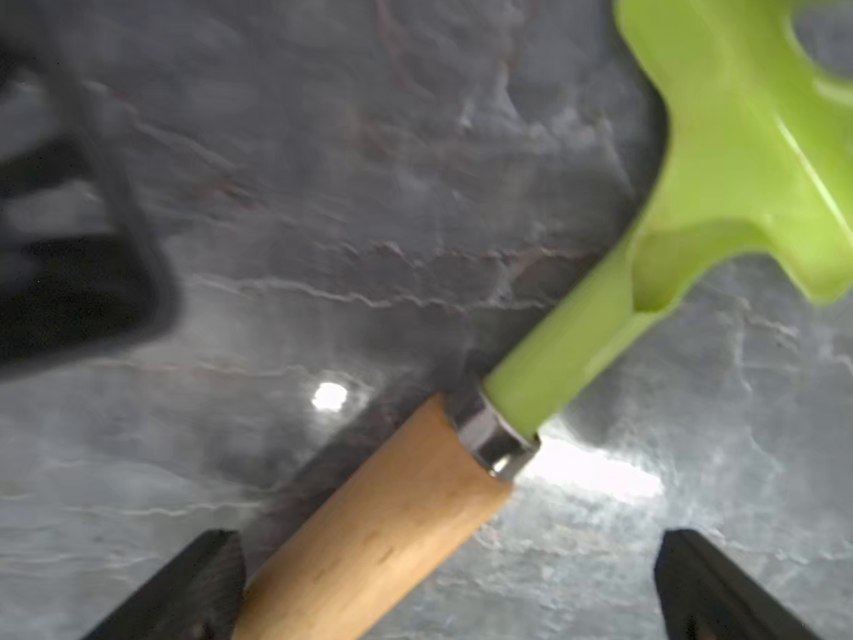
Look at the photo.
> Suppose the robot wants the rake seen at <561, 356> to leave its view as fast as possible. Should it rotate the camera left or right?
Left
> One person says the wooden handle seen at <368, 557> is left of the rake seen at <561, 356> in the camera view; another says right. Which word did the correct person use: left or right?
Left
